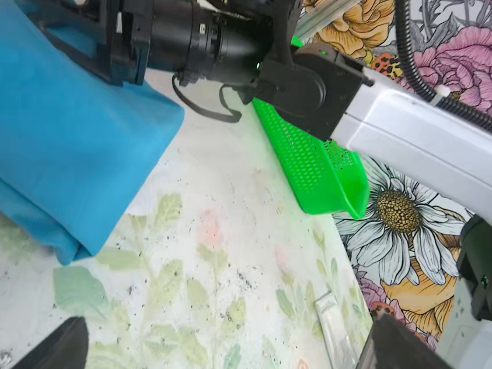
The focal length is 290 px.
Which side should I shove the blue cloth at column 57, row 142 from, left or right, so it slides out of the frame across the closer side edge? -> right
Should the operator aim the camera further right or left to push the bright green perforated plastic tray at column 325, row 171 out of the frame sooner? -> left
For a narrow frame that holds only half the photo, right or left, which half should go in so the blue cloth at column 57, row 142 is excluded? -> right
